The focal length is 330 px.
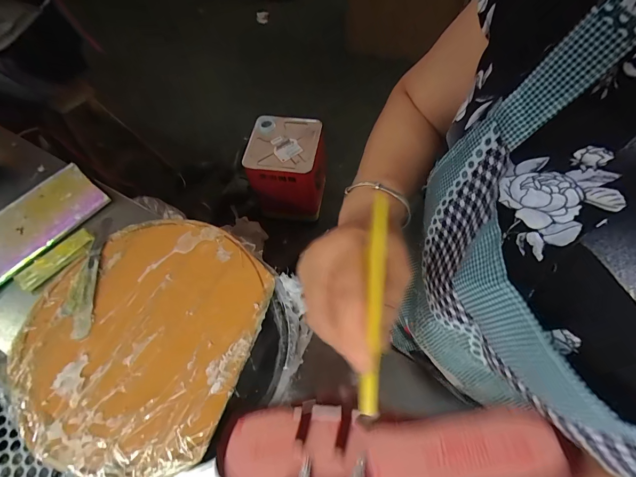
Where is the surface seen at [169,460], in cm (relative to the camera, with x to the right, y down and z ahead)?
(-12.4, 18.6, 27.3)

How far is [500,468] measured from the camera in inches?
7.57

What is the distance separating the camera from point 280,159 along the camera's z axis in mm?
1105

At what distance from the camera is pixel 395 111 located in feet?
1.17

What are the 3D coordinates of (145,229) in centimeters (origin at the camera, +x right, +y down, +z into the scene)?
(-20.2, -1.1, 38.3)

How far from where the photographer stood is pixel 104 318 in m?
0.34

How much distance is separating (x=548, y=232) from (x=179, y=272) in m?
0.33

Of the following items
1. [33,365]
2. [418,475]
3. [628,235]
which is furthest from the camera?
[33,365]

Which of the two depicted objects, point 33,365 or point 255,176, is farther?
point 255,176

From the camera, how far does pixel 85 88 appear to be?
3.642 ft

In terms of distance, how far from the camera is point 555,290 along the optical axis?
0.604ft

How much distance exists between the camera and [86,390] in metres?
0.30

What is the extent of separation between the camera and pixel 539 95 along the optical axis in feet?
0.58

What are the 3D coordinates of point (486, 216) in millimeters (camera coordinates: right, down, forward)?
(96, -13, 186)

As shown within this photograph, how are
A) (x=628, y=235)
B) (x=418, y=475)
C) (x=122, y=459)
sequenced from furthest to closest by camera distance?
(x=122, y=459) → (x=418, y=475) → (x=628, y=235)

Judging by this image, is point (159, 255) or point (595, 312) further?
point (159, 255)

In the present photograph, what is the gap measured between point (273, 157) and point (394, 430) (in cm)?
99.1

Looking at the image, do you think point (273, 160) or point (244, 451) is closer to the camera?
point (244, 451)

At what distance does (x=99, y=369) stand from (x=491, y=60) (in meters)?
0.42

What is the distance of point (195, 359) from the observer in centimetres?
31.3

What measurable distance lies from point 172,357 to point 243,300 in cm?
8.5

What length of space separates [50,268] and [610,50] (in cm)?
58.9

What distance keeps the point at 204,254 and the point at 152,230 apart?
0.243ft
